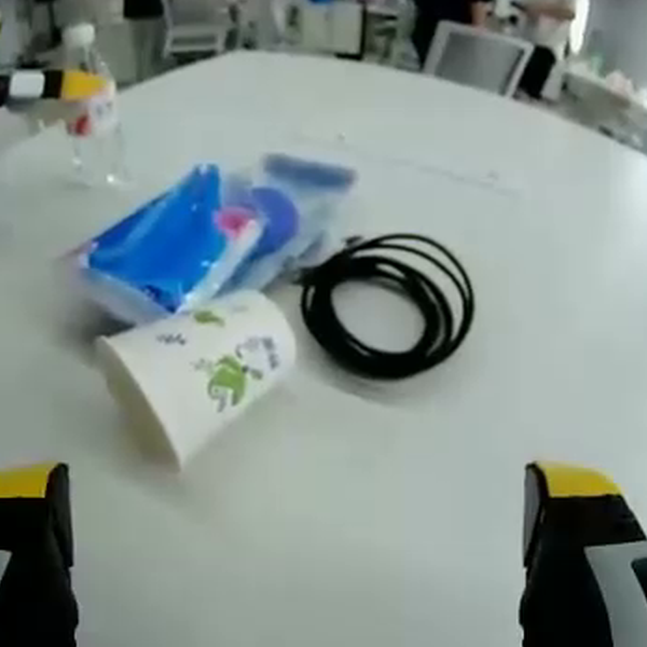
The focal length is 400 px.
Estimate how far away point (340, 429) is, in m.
0.20
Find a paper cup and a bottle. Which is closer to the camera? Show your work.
Paper cup: at (183, 373), depth ≈ 15.0 cm
Bottle: at (96, 137), depth ≈ 33.6 cm
Depths: 15.0 < 33.6
Closer: paper cup
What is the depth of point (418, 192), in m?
0.38
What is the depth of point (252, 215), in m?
0.29
